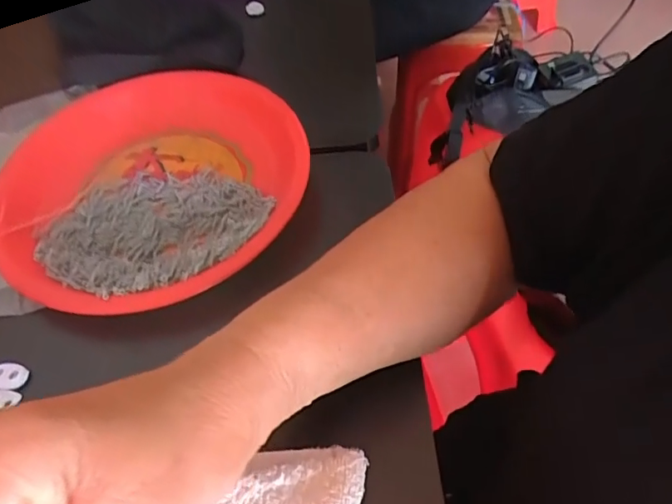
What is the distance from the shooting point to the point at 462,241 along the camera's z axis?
283mm

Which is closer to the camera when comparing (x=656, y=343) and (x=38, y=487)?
(x=38, y=487)

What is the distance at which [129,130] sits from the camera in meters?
0.430

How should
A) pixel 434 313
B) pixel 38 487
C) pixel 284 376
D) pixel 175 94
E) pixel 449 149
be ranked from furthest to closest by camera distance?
pixel 449 149 > pixel 175 94 > pixel 434 313 > pixel 284 376 > pixel 38 487

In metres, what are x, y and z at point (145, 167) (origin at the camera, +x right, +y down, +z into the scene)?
(-0.149, -0.066, 0.412)

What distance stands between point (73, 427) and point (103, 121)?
339mm

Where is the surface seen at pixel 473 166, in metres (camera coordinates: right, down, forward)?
(0.086, -0.053, 0.317)

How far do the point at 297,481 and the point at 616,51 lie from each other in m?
0.969

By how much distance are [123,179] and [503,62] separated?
0.701 meters

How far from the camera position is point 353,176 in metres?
0.461

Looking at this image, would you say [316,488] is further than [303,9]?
No

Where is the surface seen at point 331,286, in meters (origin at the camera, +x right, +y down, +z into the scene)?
(-0.002, 0.016, 0.241)

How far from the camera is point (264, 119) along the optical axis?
410 mm

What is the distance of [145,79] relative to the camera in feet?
1.390

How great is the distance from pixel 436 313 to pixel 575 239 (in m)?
0.080

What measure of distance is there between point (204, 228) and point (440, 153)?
0.612m

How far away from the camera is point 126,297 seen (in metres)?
0.327

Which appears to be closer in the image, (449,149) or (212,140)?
(212,140)

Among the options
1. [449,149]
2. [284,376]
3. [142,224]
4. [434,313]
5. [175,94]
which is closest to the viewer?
[284,376]

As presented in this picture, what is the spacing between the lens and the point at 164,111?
426mm

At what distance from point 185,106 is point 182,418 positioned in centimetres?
32.4

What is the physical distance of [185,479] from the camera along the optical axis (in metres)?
0.159

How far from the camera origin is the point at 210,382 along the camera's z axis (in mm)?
183
